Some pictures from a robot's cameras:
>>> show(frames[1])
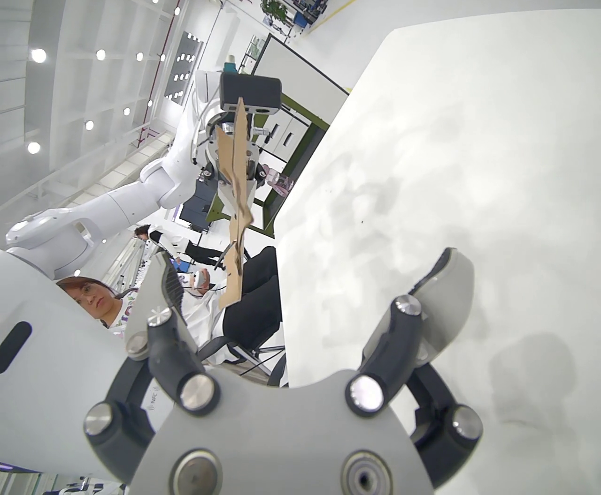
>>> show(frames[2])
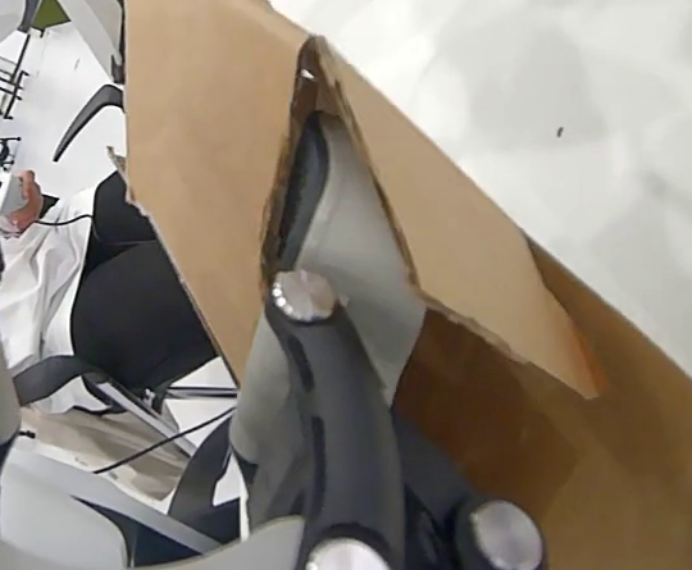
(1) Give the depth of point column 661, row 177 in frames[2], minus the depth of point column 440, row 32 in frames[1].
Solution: -8.2 centimetres
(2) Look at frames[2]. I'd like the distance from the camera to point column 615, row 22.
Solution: 28.7 centimetres
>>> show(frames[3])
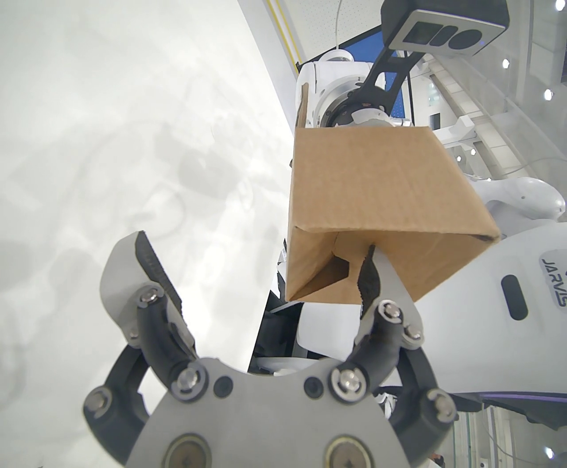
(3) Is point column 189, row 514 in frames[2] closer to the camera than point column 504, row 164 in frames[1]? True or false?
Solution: false
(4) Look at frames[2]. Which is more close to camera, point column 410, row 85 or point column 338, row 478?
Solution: point column 338, row 478
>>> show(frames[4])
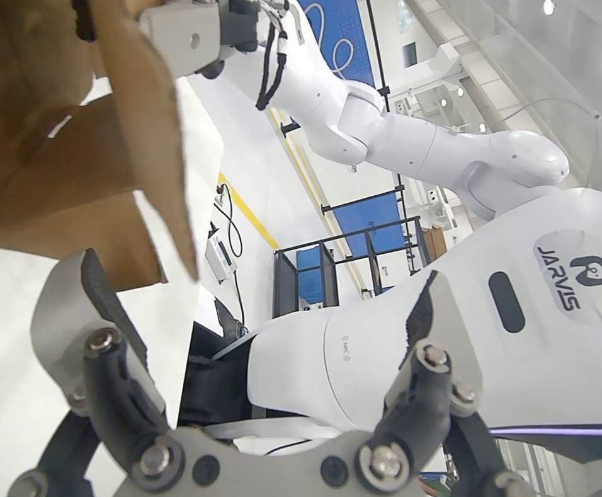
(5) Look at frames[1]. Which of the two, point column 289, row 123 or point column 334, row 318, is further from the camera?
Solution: point column 289, row 123
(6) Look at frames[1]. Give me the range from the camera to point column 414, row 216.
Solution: 28.0 centimetres
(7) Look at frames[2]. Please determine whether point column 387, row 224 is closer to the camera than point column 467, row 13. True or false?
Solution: true
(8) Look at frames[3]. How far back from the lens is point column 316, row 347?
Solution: 53.3 centimetres
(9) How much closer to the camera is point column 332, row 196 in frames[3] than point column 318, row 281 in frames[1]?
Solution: 33.3 centimetres
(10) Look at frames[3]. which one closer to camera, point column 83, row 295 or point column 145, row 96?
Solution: point column 83, row 295
